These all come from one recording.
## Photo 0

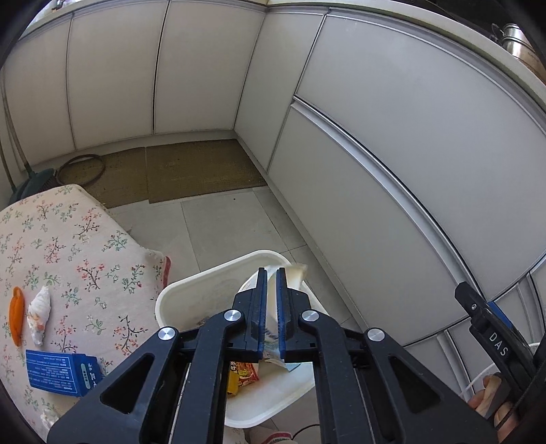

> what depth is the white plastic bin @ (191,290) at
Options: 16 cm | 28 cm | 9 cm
28 cm
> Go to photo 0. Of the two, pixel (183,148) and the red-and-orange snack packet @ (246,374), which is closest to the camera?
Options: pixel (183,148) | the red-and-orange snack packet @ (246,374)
the red-and-orange snack packet @ (246,374)
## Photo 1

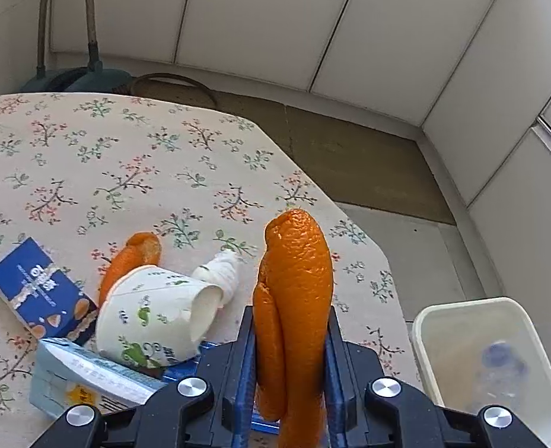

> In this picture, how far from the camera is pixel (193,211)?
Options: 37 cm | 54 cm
37 cm
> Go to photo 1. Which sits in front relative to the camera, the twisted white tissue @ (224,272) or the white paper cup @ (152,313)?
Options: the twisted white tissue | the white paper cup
the white paper cup
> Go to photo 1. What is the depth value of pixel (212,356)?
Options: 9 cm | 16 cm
9 cm
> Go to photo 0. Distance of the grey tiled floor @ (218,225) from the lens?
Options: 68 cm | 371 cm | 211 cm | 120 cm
68 cm
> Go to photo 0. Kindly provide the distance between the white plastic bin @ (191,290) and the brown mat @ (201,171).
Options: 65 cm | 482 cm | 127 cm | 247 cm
65 cm
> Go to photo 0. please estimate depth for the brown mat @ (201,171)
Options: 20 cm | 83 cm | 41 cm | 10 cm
83 cm
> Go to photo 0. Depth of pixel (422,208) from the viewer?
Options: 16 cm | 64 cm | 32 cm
32 cm
